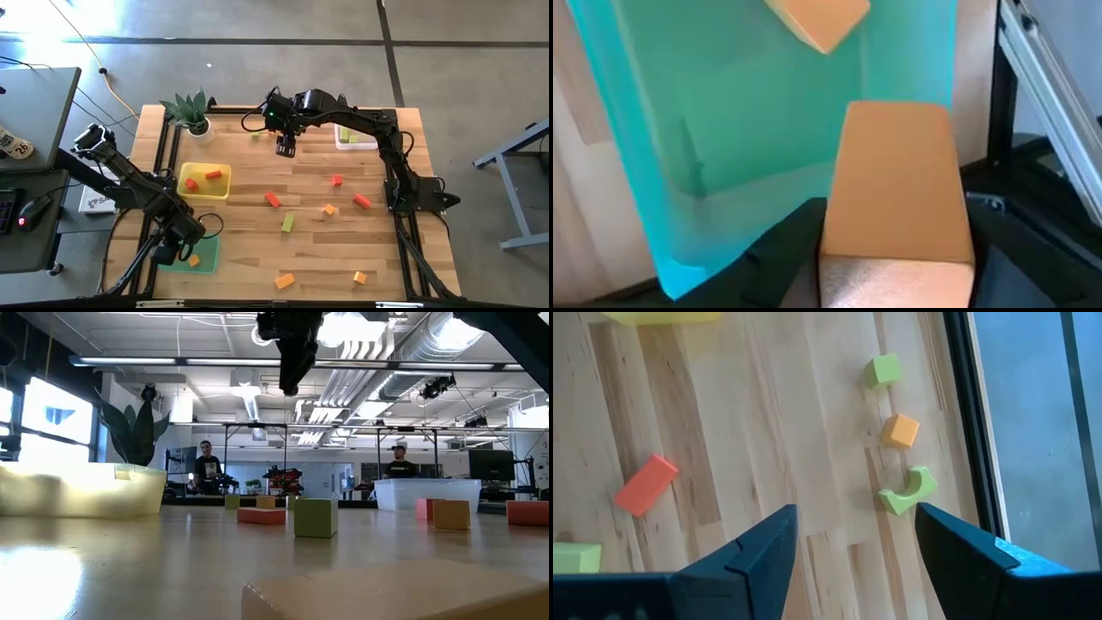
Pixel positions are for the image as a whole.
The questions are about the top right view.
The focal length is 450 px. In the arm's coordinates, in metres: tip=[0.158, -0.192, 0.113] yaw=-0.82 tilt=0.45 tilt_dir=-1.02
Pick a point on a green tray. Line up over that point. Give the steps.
Green tray: pixel (726, 56)
Going straight down, the gripper lands at: (759, 80)
Offset right in the image ≈ -0.015 m
Offset up in the image ≈ 0.014 m
Image right, in the arm's axes = (cos(yaw), sin(yaw)) = (cos(-0.82), sin(-0.82)) = (0.682, -0.731)
Image up, in the arm's axes = (-sin(yaw), cos(yaw)) = (0.731, 0.682)
Move = offset right × image right + offset up × image up = -0.015 × (0.682, -0.731) + 0.014 × (0.731, 0.682) = (0.000, 0.021) m
Target = tip + move = (0.158, -0.192) + (0.000, 0.021) = (0.158, -0.171) m
Distance to move = √(0.000² + 0.021²) = 0.021 m
Lined up before the move (within 0.02 m)? 0.021 ≥ 0.02, so no
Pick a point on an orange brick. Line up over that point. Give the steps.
Orange brick: pixel (893, 189)
Going straight down, the gripper lands at: (759, 80)
Offset right in the image ≈ -0.005 m, ignoring height (the point only appears right of the landing spot because of the viewpoint)
Offset up in the image ≈ 0.014 m, ignoring height (the point only appears below the landing spot because of the viewpoint)
Image right, in the arm's axes = (cos(yaw), sin(yaw)) = (cos(-0.82), sin(-0.82)) = (0.682, -0.731)
Image up, in the arm's axes = (-sin(yaw), cos(yaw)) = (0.731, 0.682)
Move = offset right × image right + offset up × image up = -0.005 × (0.682, -0.731) + 0.014 × (0.731, 0.682) = (0.007, 0.013) m
Target = tip + move = (0.158, -0.192) + (0.007, 0.013) = (0.165, -0.179) m
Distance to move = √(0.007² + 0.013²) = 0.015 m
Lined up before the move (within 0.02 m)? 0.015 < 0.02, so yes
